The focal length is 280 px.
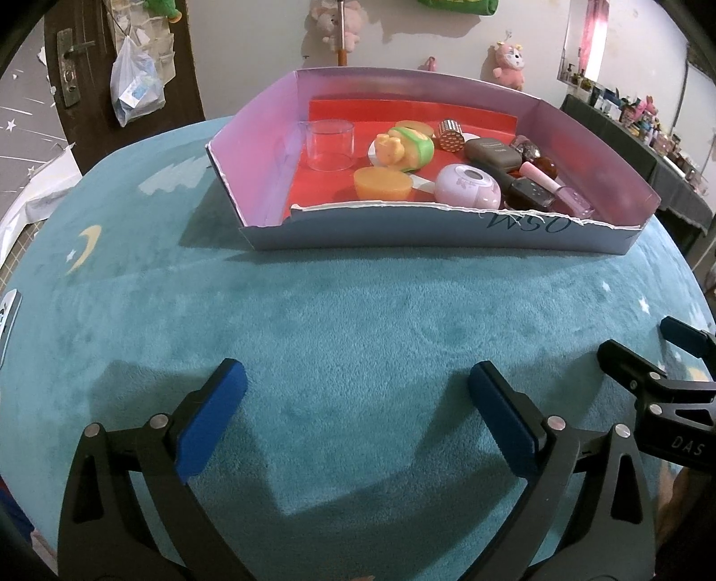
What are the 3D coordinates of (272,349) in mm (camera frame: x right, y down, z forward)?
(-37, 29, 117)

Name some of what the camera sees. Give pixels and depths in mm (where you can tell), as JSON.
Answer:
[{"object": "shallow cardboard box", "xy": [439, 233], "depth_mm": 137}, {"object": "green-yellow toy", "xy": [405, 149], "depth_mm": 180}, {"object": "pink round case", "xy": [468, 185], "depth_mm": 152}, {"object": "clear cup", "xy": [330, 145]}, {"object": "door", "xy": [80, 80]}, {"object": "orange cup", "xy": [383, 183], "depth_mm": 158}]

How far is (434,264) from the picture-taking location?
14.8 centimetres

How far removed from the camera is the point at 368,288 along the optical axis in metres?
0.14

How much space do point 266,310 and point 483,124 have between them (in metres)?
0.32

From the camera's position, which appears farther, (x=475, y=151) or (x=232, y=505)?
(x=475, y=151)

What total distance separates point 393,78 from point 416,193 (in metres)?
0.17

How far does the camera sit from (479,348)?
0.386ft

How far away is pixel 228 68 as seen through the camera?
33.52 inches

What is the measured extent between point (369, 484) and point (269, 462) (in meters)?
0.04

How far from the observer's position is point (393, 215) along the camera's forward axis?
0.12 meters

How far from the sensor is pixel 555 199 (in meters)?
0.16

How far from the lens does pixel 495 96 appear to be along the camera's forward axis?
0.24m

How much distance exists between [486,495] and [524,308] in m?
0.10

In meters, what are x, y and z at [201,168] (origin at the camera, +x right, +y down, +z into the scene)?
(-0.151, -0.115, 0.224)

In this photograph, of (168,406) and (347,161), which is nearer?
(168,406)

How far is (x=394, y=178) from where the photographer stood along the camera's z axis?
0.536 ft

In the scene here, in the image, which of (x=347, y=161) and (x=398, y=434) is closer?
(x=398, y=434)
